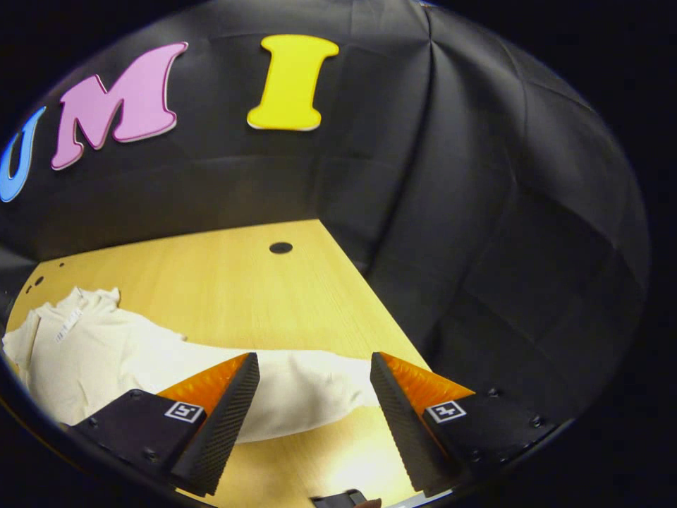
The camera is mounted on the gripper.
Question: quick q: the wooden table at (223, 275) farther from cam than point (311, 227)? Write 1 for yes and 0 for no.
Answer: 0

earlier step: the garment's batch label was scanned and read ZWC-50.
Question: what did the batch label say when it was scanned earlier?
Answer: the batch label read ZWC-50.

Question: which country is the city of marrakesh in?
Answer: morocco

Question: For this image, is point (430, 236) less than 52 inches away from the camera? Write 1 for yes and 0 for no.
Answer: 1

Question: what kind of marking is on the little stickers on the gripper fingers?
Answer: they have a black and white square pattern, like a small fiducial code.

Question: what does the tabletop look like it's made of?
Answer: light wood or wood laminate

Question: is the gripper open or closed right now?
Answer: open

